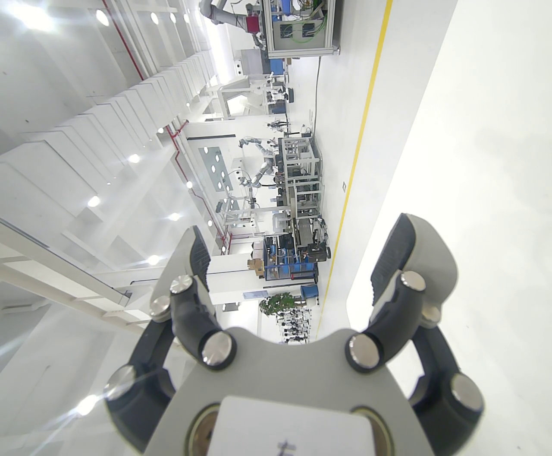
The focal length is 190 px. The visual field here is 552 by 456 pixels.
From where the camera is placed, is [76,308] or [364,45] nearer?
[364,45]

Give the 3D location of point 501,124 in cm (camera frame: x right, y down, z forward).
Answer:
(20.2, -8.6, 18.5)

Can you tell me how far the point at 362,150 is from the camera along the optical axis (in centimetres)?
218.5

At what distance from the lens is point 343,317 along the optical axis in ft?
11.137

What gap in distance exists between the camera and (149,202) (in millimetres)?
4828

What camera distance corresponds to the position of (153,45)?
372.5cm

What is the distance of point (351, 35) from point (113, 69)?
12.368 feet

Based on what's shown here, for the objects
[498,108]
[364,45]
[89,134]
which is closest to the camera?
[498,108]

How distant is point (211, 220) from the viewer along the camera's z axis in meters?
7.116

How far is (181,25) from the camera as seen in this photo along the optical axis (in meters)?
4.292

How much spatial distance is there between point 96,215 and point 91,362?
3.081 meters

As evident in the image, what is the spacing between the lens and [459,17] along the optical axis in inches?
8.51

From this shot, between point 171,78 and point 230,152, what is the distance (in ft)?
8.703

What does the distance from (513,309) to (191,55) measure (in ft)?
21.345

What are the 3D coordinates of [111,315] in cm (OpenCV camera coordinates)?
(-429.6, 242.2, 454.3)

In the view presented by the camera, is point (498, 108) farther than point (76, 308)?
No

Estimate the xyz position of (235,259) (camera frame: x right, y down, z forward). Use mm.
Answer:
(-1947, 1557, 6508)

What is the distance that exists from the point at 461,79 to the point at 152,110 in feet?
15.081

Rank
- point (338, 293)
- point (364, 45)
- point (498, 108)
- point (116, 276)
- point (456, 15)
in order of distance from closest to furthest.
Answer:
1. point (498, 108)
2. point (456, 15)
3. point (364, 45)
4. point (338, 293)
5. point (116, 276)

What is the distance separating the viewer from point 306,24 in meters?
2.357

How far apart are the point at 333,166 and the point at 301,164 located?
1.120 metres

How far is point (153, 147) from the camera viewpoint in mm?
4934

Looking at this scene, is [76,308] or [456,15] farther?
[76,308]
